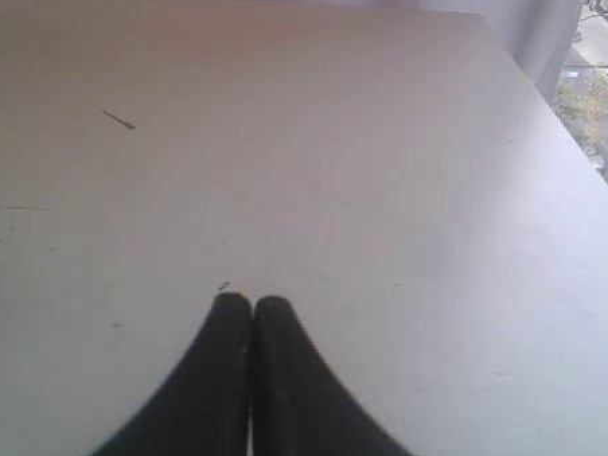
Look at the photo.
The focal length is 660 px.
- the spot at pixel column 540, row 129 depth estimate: 55.5 centimetres
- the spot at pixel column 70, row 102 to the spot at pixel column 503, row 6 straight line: 53.4 centimetres
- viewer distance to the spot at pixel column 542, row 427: 34.2 centimetres
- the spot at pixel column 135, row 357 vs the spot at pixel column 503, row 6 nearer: The spot at pixel column 135, row 357
